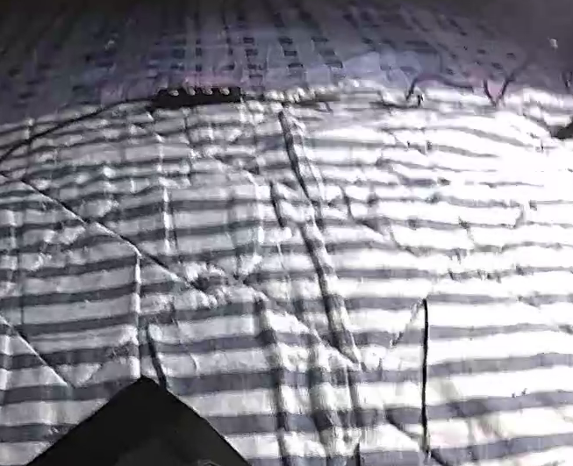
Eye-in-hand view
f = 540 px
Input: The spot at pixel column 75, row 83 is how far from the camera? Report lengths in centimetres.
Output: 52.1
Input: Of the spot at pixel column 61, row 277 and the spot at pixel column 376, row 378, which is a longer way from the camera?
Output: spot at pixel column 61, row 277
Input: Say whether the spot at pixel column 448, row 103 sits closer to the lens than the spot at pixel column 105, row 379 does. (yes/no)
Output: No.
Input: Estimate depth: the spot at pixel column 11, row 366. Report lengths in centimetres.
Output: 24.9
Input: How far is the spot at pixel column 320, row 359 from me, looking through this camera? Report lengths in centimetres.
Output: 25.6
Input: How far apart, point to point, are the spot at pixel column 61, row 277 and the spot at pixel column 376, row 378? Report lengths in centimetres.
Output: 18.5
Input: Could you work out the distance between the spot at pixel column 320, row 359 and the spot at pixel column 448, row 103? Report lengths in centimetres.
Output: 30.8
